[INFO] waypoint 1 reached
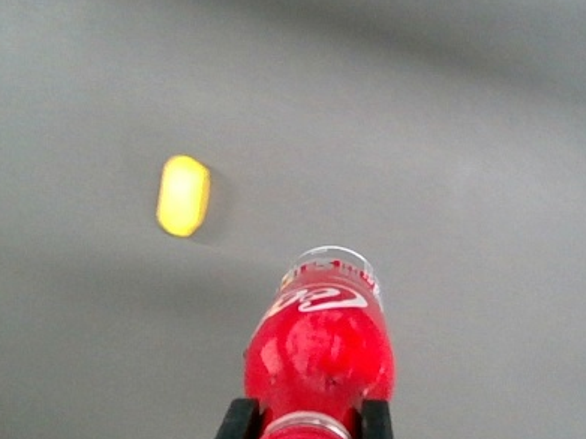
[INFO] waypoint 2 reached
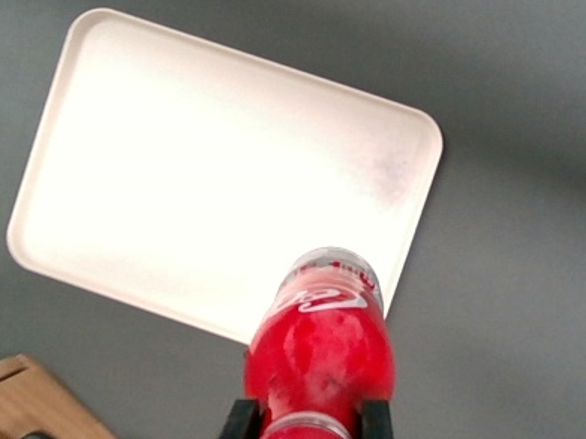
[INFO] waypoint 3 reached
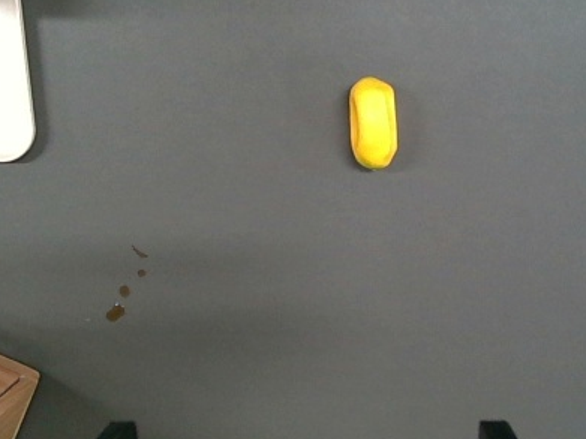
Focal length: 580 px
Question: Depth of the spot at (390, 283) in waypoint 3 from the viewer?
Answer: 0.587 metres

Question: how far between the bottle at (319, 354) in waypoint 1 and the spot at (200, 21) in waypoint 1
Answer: 0.523 metres

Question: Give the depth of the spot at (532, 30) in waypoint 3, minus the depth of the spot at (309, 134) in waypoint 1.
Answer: -0.093 metres

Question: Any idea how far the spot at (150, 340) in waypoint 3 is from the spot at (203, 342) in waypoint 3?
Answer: 0.055 metres

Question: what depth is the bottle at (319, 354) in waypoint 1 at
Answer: 0.160 metres

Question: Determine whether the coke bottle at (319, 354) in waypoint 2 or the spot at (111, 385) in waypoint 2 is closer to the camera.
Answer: the coke bottle at (319, 354) in waypoint 2

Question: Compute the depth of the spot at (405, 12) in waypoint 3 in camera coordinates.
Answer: 0.527 metres

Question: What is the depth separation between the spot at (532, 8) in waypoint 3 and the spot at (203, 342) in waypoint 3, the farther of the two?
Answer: 0.098 metres

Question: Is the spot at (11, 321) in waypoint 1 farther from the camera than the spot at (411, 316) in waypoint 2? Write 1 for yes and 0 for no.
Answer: 1

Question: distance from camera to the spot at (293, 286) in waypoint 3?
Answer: 0.594 metres

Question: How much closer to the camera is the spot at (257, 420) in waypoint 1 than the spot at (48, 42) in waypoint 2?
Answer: 0.443 metres

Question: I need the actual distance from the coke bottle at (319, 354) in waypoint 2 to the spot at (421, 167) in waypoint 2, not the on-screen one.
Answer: 0.423 metres

